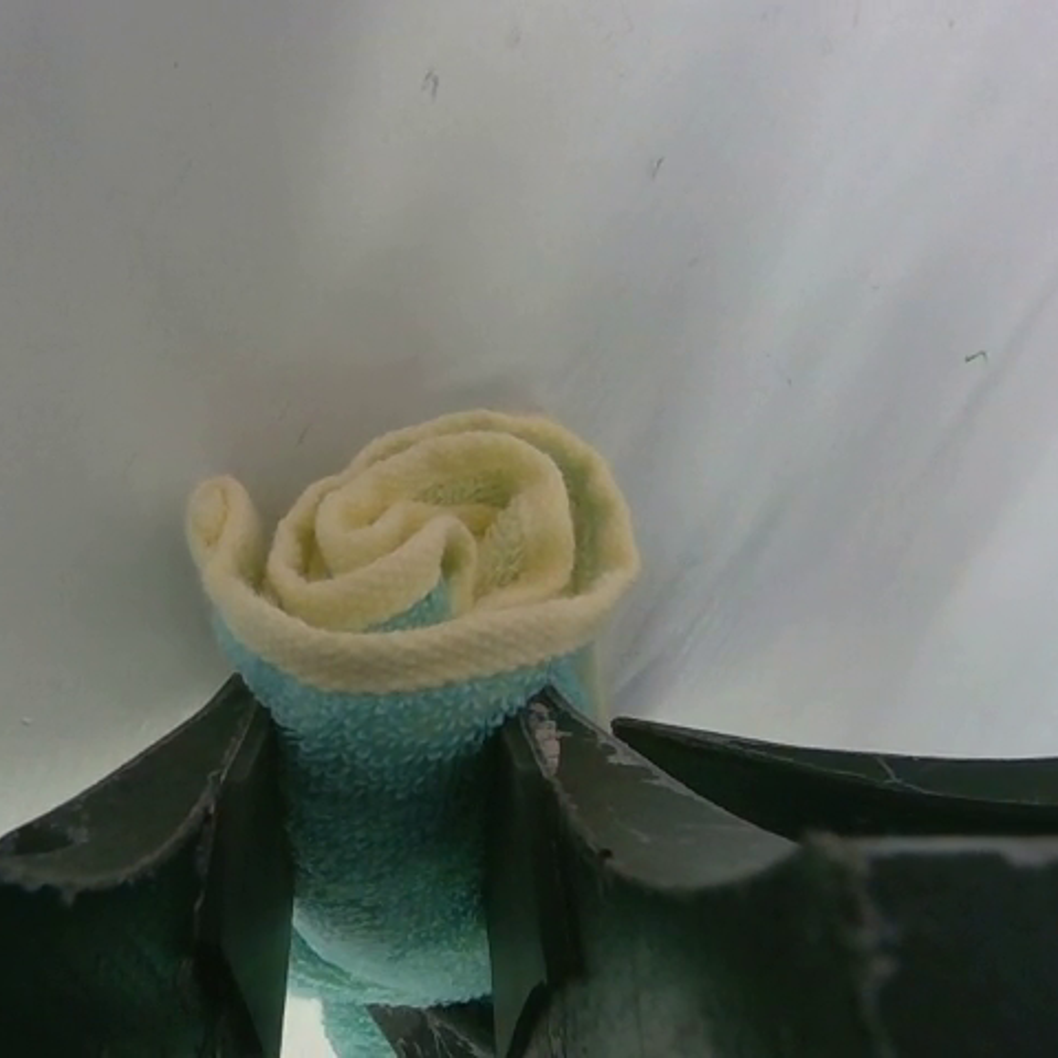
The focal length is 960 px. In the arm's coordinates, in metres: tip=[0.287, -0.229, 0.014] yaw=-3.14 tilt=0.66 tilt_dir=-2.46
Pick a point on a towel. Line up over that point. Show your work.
Towel: at (422, 600)
Spot straight below the gripper: (361, 625)
Offset right in the image ≈ -0.010 m (as if seen from straight overhead; perspective puts the point's pixel right of the landing spot)
Offset up in the image ≈ 0.026 m
Image right, in the arm's axes = (cos(yaw), sin(yaw)) = (cos(-3.14), sin(-3.14)) = (-1.000, -0.002)
Image up, in the arm's axes = (-sin(yaw), cos(yaw)) = (0.002, -1.000)
Move = offset right × image right + offset up × image up = -0.010 × (-1.000, -0.002) + 0.026 × (0.002, -1.000) = (0.010, -0.026) m
Target = tip + move = (0.287, -0.229) + (0.010, -0.026) = (0.297, -0.255) m
Length of the move = √(0.010² + (-0.026)²) = 0.028 m
Lined up to begin with (within 0.02 m)? 0.028 ≥ 0.02, so no
